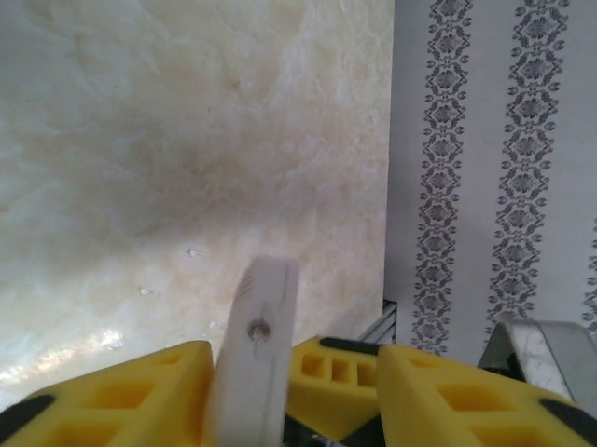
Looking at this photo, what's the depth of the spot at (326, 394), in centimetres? 15.8
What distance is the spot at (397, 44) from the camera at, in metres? 0.682
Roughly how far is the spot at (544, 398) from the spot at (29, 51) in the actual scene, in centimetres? 26.5
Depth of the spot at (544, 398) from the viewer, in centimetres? 6.4
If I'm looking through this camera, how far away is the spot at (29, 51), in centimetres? 19.9
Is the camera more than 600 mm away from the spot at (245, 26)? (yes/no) No.
